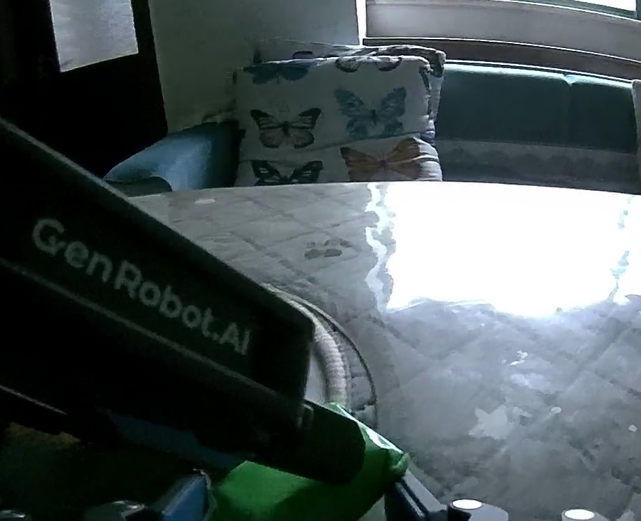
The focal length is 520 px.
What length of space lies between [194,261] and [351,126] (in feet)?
4.87

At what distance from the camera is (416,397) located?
0.22m

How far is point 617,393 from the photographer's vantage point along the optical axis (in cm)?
20.7

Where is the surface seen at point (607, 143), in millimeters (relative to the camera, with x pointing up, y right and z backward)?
(441, 977, -1576)

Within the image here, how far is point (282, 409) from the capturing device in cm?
8.5

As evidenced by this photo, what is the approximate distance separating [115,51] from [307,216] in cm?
226.5

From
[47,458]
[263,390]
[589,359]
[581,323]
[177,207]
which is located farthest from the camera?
[177,207]

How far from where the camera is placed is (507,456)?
18.1cm

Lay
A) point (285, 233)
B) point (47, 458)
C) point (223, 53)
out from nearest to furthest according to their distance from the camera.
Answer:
point (47, 458) → point (285, 233) → point (223, 53)

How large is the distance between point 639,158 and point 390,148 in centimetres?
88.3

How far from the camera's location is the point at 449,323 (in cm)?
27.1

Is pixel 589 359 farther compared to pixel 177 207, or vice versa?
pixel 177 207

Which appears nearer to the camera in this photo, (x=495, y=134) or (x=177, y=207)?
(x=177, y=207)

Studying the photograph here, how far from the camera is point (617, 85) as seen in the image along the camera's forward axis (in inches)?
59.57

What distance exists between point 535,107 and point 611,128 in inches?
11.00

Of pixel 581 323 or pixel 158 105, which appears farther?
pixel 158 105

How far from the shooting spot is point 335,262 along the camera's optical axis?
0.35 m

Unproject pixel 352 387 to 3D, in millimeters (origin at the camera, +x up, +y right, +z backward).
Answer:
(-56, 14, -227)

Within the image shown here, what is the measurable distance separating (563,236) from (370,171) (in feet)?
3.67

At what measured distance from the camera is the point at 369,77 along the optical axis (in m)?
1.48

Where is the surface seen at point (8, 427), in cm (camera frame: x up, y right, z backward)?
(-7.7, -15.6, -21.7)

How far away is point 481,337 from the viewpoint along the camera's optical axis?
0.840 ft

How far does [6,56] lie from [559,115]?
2.30m
